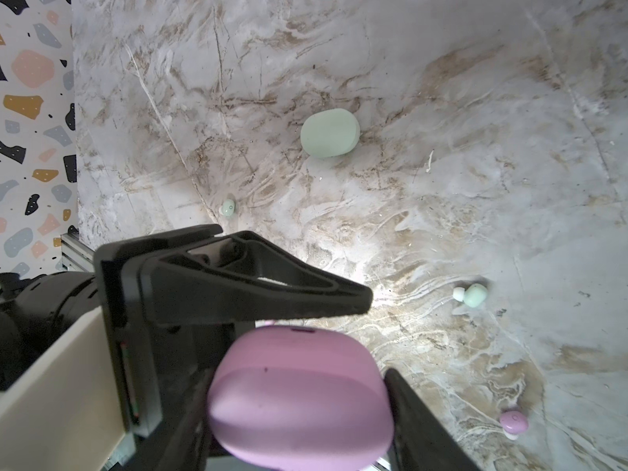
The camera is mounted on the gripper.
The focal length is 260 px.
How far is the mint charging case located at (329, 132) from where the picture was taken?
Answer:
0.261 m
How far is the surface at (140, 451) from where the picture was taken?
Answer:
0.059 m
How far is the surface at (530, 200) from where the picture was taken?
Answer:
0.229 m
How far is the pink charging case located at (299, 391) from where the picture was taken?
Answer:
0.077 m
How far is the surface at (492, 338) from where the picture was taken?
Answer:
0.259 m
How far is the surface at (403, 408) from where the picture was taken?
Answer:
0.079 m
